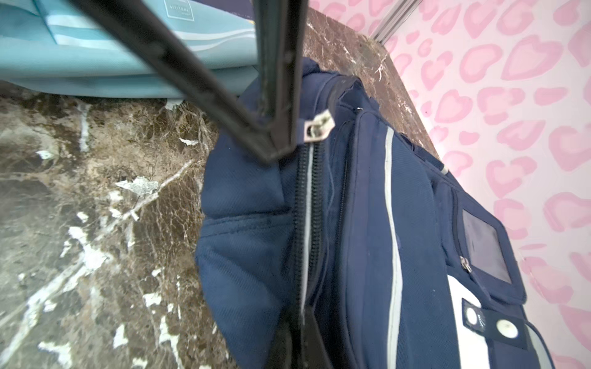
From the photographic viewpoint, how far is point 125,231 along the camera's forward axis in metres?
0.15

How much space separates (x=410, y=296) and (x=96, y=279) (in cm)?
22.4

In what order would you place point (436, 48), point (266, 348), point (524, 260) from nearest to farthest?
point (266, 348) → point (524, 260) → point (436, 48)

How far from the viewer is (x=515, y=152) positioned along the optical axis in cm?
40.3

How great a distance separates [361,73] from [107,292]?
503mm

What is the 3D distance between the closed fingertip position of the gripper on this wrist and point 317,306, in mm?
29

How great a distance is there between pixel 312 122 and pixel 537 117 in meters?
0.53

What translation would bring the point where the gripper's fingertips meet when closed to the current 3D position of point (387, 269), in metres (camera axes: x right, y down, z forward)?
(0.063, 0.002, 0.045)

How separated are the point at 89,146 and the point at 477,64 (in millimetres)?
662

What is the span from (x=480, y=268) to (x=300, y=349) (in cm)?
30.1

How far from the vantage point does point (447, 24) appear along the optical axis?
0.49 m

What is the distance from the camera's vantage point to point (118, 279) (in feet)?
0.46

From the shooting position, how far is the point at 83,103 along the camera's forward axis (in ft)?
0.56

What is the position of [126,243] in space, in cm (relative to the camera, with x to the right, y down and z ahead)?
(-12.1, 3.9, 15.0)

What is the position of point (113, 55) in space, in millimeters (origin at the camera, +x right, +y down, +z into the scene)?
(-125, -84, 143)

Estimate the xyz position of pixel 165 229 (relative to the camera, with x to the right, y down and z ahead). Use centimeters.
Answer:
(-10.1, 3.3, 16.4)

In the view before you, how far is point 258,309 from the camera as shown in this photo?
0.10 m

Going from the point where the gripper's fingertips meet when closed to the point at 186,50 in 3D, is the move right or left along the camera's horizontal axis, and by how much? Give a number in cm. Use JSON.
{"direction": "left", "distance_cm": 2.7}

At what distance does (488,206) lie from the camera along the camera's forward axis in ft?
1.43

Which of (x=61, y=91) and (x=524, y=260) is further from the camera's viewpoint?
(x=524, y=260)

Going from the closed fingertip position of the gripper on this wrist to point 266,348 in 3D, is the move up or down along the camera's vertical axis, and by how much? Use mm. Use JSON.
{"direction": "down", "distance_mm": 19}

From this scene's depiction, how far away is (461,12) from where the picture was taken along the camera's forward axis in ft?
1.53

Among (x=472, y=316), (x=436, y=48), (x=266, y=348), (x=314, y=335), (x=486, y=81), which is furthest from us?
(x=436, y=48)

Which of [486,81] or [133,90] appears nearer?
[133,90]

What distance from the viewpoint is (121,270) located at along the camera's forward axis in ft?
0.47

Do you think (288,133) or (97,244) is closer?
(288,133)

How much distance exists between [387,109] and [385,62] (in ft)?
0.60
